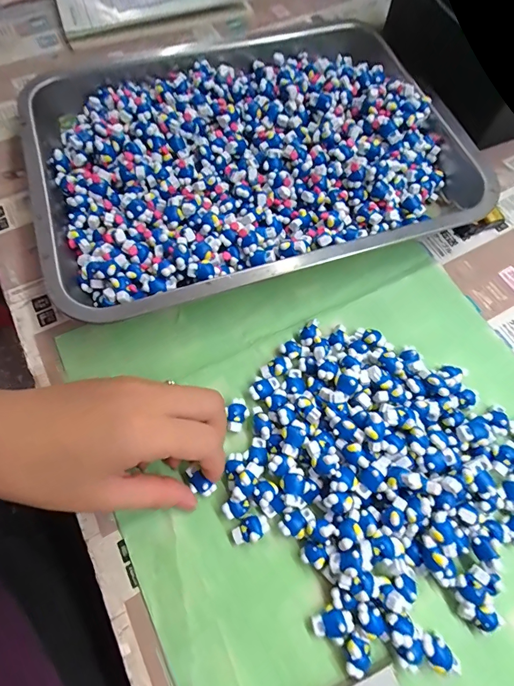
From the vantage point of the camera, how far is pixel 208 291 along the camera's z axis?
0.24 meters

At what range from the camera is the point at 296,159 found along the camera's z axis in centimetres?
29.0

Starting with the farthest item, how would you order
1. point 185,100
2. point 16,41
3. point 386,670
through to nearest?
1. point 16,41
2. point 185,100
3. point 386,670

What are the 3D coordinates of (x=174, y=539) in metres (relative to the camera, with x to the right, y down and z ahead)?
(-0.049, 0.118, 0.219)

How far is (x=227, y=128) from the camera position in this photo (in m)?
0.30

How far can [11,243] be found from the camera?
0.31 m

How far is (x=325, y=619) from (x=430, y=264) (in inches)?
10.40

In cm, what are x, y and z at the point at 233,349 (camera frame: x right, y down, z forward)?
(-1.7, 0.5, 27.1)

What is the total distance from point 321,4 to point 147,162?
31.5cm

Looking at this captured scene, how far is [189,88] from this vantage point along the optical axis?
1.009ft

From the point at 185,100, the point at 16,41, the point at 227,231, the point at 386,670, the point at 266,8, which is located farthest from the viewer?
the point at 266,8

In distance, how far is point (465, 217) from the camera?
27.4cm

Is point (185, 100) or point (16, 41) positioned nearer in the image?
point (185, 100)

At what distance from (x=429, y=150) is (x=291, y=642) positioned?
37.1 cm

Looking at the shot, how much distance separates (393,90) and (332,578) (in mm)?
371

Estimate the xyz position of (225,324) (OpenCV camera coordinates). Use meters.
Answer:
(-0.024, -0.014, 0.277)

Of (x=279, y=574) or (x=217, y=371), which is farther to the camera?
(x=217, y=371)

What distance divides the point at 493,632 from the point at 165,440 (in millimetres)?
216

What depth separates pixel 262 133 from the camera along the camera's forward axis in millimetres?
313

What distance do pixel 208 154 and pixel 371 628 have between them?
1.106 ft

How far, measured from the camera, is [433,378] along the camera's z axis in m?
0.24

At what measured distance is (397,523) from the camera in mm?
203

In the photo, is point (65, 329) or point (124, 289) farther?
point (65, 329)
